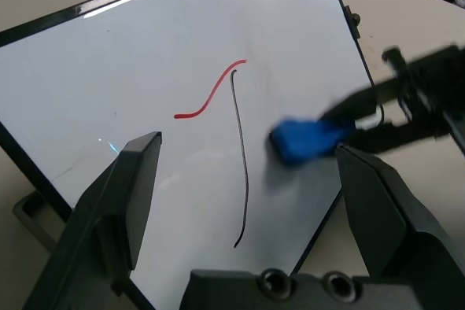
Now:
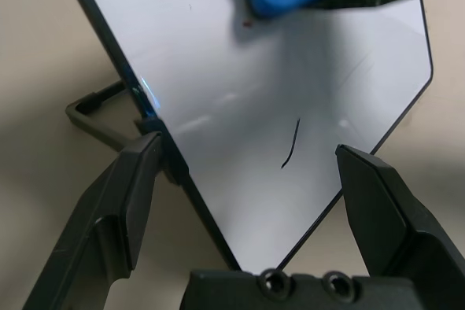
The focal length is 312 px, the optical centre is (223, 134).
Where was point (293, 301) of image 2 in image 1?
on the gripper
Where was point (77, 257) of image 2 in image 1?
on the gripper
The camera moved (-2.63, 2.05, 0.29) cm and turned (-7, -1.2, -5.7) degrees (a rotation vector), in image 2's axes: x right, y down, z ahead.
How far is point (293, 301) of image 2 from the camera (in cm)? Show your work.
Same point in image 1: it moves with the camera, so can't triangulate
Depth by eye ≈ 5.6 cm
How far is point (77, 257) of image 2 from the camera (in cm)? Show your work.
Same point in image 1: it moves with the camera, so can't triangulate
Depth by eye ≈ 6.6 cm
